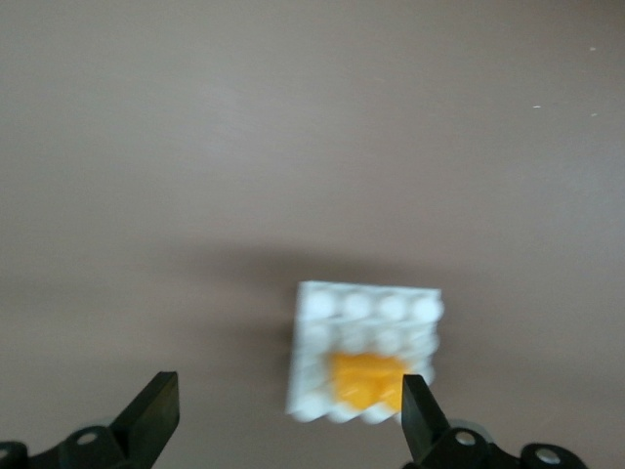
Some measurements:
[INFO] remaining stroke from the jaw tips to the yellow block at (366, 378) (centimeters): 16.4
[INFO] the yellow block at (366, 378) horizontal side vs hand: right
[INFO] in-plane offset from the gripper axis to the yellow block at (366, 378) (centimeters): right: 5.5; down: 7.6
